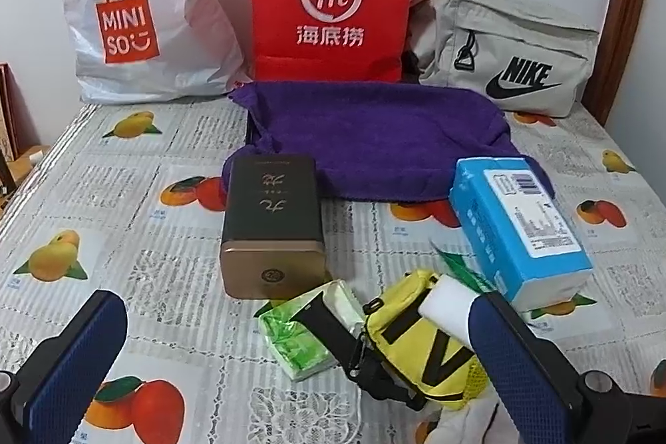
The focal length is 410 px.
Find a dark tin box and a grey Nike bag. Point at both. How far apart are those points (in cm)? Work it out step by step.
Dark tin box: at (273, 228), depth ≈ 31.1 cm
Grey Nike bag: at (505, 62), depth ≈ 55.7 cm
Offset across the image ≈ 40.3 cm
Depth offset = 55.7 − 31.1 = 24.6 cm
Total distance = √(offset across the image² + depth offset²) = √(40.3² + 24.6²) = 47.2 cm
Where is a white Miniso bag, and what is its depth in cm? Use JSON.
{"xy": [140, 8], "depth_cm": 45.8}
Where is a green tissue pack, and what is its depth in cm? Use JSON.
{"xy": [303, 337], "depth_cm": 27.7}
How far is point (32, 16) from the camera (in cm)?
63.6
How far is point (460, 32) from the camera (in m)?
0.57
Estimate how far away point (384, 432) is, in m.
0.24
